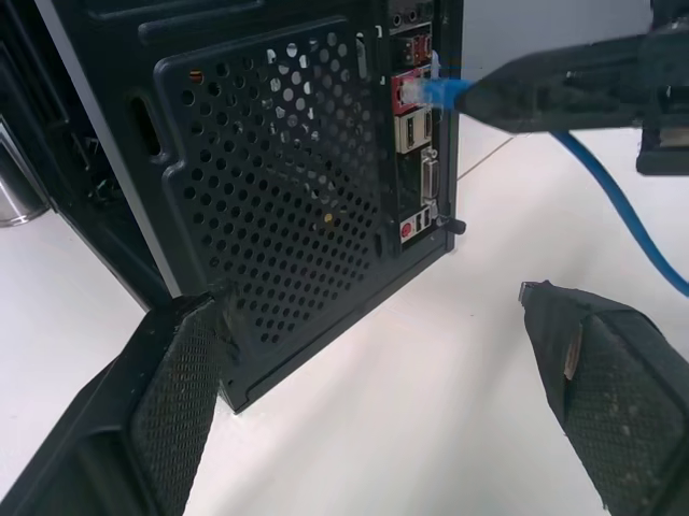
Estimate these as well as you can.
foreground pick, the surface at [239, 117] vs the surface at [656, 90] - the surface at [656, 90]
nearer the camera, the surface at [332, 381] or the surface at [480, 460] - the surface at [480, 460]
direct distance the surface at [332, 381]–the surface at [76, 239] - 29.0 cm
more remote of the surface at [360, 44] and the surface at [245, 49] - the surface at [360, 44]
